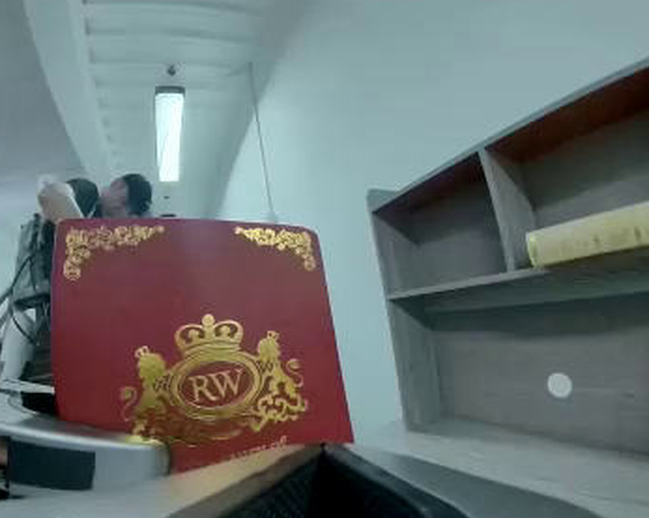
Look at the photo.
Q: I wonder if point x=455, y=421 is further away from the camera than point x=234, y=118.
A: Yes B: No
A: B
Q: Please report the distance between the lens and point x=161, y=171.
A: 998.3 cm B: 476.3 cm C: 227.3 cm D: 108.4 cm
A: C
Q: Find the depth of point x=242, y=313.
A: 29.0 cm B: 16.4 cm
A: B
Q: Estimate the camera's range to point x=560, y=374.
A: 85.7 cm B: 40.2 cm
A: B
